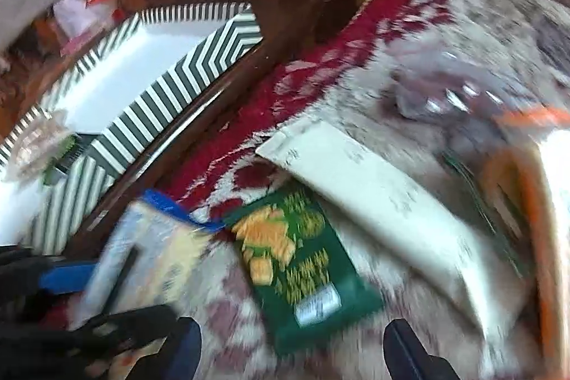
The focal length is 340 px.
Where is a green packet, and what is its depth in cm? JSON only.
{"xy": [306, 282], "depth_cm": 15.8}
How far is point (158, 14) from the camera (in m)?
0.329
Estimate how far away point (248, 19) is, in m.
0.248
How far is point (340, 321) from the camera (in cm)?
14.6
